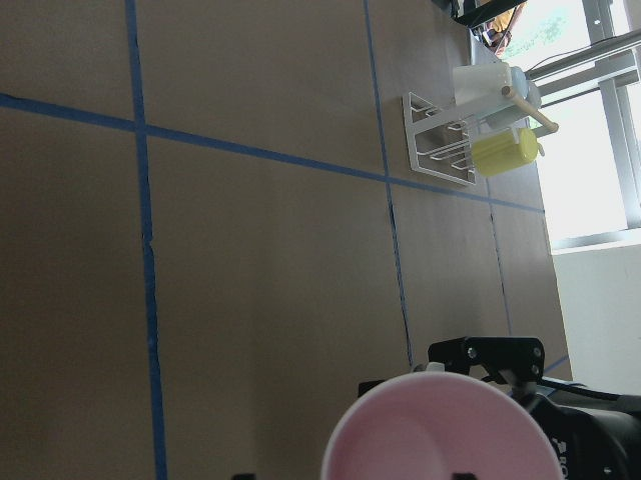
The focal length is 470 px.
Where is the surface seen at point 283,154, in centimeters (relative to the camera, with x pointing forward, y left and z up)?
(54.2, 4.3, 10.3)

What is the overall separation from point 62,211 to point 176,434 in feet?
0.663

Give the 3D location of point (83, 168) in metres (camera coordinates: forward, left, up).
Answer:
(0.367, 0.187, 0.059)

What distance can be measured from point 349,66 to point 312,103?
121mm

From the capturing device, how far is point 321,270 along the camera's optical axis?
55.9 cm

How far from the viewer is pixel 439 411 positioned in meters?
0.256

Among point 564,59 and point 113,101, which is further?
point 564,59

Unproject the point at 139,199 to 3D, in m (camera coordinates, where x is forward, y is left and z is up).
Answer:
(0.398, 0.155, 0.037)

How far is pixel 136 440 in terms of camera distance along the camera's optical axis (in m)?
0.364

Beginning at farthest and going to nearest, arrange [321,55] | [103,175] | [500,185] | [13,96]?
[500,185], [321,55], [103,175], [13,96]

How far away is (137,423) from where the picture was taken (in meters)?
0.366

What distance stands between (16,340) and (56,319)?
28 millimetres

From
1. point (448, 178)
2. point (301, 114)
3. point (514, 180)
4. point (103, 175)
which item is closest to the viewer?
point (103, 175)

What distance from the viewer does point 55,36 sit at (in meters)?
0.365

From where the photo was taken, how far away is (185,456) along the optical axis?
0.392 m

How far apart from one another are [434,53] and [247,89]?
1.767 ft

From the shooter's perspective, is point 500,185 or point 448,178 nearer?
point 448,178

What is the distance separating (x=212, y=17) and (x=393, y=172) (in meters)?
0.347

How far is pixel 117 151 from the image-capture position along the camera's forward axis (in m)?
0.390

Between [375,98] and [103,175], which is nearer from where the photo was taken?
[103,175]

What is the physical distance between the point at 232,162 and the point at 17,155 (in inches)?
7.76

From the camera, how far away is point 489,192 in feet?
3.335

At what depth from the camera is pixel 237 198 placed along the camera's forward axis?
1.573ft
